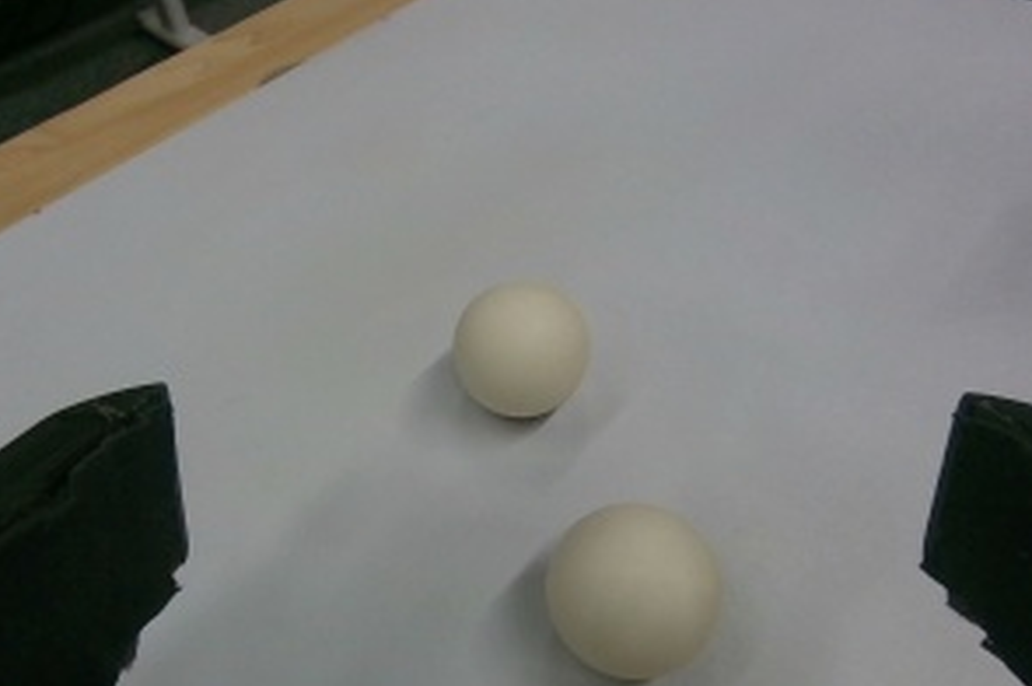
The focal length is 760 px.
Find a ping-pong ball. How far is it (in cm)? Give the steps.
Position in the image: (634, 593)
Opposite edges: (572, 529), (696, 653)
Span in pixels = √((696 - 572)² + (653 - 529)²) = 175 px
Actual span ≈ 3.7 cm
Distance from the camera = focal length · actual span / span in pixels = 760 · 3.7 / 175 = 16.1 cm
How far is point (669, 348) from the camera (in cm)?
25.0
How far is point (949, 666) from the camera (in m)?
0.183
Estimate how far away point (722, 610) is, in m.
0.194
